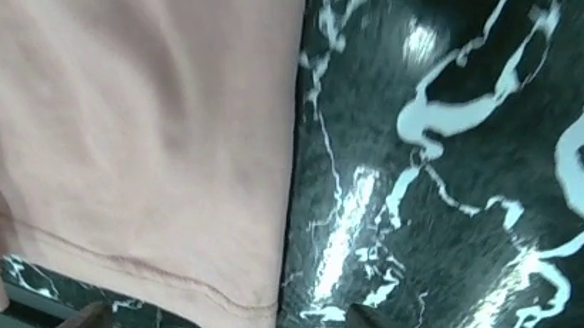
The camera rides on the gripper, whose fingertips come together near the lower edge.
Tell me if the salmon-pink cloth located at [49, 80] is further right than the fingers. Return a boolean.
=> false
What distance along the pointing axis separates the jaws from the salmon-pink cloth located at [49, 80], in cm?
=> 7.4 cm
